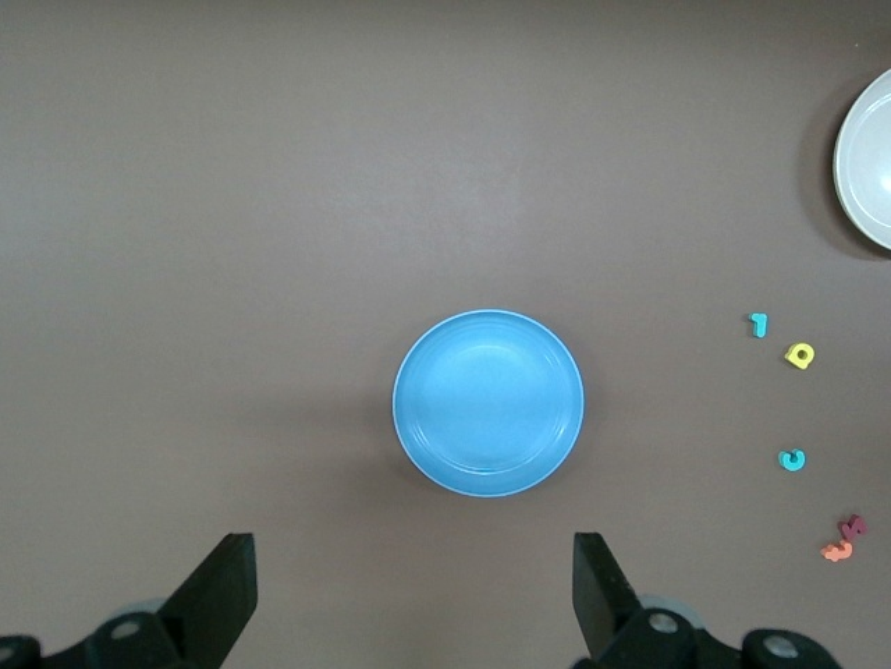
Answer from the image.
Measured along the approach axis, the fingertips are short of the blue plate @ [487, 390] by 41 cm.
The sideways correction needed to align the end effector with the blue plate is 5 cm to the right.
